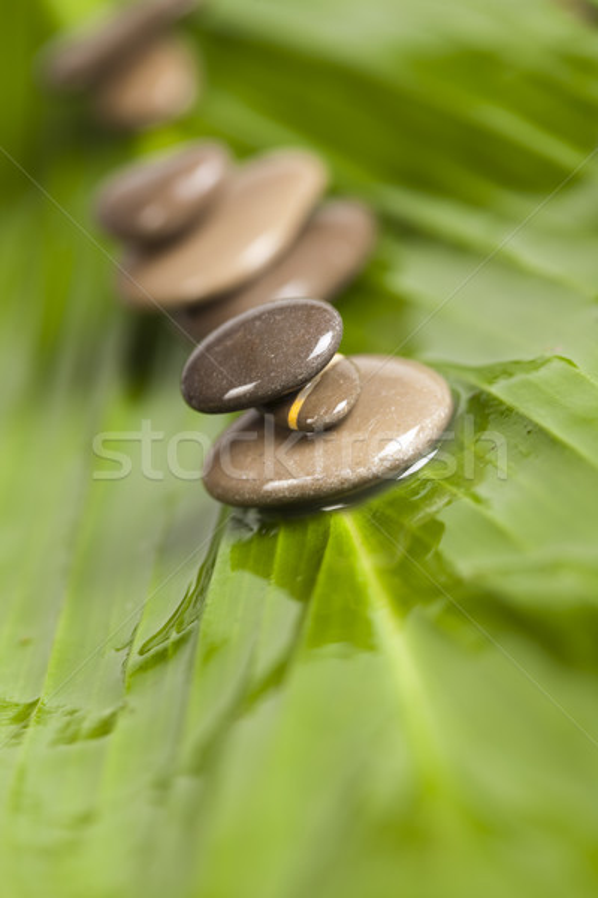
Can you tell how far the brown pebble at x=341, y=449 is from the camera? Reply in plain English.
I'd say 268 mm.
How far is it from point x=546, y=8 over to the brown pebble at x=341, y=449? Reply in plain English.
Around 180 mm, point to point.
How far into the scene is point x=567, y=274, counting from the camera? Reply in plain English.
About 315 mm.
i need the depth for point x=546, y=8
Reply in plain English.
Maybe 390 mm.
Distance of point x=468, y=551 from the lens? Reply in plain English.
Maybe 250 mm.
